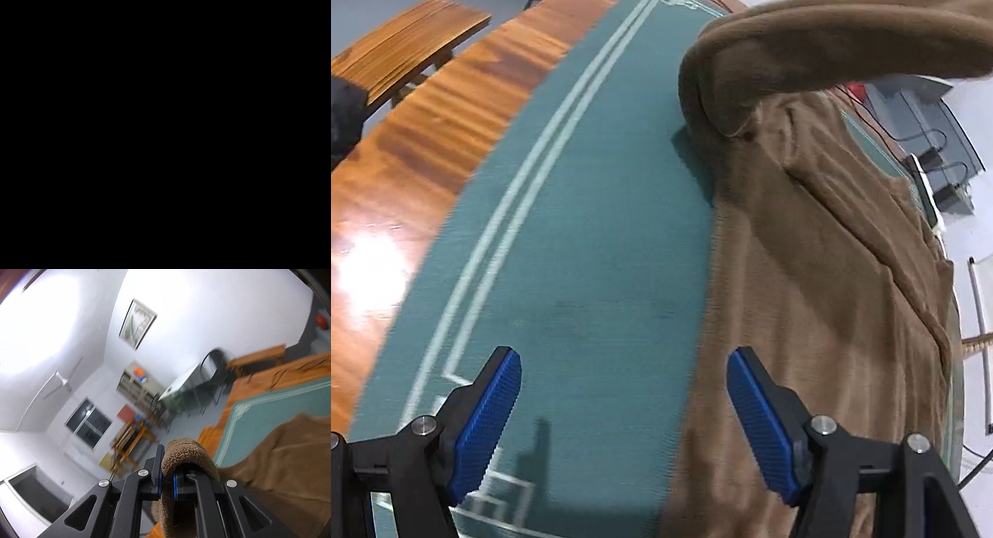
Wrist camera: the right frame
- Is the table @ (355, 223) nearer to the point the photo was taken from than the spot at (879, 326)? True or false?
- true
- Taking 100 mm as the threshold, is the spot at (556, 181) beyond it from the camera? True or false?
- true
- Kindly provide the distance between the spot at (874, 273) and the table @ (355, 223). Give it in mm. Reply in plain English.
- Straight-line distance, the spot at (874, 273) to the table @ (355, 223): 482 mm.
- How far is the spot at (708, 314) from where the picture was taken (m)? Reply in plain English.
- From the lens, the spot at (708, 314) is about 0.24 m away.
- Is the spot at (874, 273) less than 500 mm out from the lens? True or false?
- true
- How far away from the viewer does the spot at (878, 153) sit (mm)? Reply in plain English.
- From the viewpoint of this photo, the spot at (878, 153) is 632 mm away.
